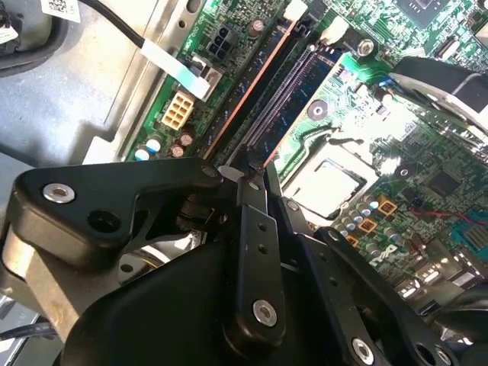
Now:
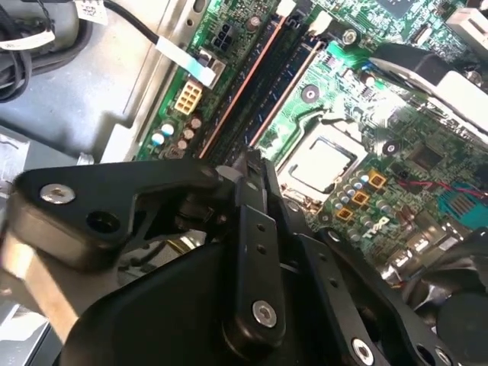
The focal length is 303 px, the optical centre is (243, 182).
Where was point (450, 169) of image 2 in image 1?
[467, 196]
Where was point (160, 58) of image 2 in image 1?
[147, 63]
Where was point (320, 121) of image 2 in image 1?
[328, 141]
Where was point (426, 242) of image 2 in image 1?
[436, 273]
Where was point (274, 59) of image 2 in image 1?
[279, 70]
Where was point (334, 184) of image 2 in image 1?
[339, 210]
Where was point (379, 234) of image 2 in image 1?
[385, 262]
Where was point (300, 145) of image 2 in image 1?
[304, 166]
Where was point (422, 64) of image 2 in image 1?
[463, 86]
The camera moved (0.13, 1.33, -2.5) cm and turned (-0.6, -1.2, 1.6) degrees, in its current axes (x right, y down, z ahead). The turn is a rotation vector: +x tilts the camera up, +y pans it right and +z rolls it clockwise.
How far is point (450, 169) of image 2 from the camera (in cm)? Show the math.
Same point in image 1: (467, 196)
Lens distortion: small
Without the rotation = (467, 196) rotated by (0.6, 1.2, -1.6) degrees = (477, 187)
Shift in x = 477 − 450 = 27 px
Pixels from centre = 477 − 243 = 234 px
Depth = (focal length × move right − pixels from centre × move ahead) ÷ shift = (303 × 0.13 − 234 × (-2.5)) ÷ 27 = (39.39 − (-585)) ÷ 27 = 624.39 ÷ 27 = 23.1 cm
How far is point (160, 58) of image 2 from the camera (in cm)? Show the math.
Same point in image 1: (147, 63)
Lens distortion: small
Without the rotation = (147, 63) rotated by (0.6, 1.2, -1.6) degrees = (150, 63)
Shift in x = 150 − 160 = -10 px
Pixels from centre = 150 − 243 = -93 px
Depth = (focal length × move right − pixels from centre × move ahead) ÷ shift = (303 × 0.13 − (-93) × (-2.5)) ÷ (-10) = (39.39 − 232.5) ÷ (-10) = -193.11 ÷ (-10) = 19.3 cm
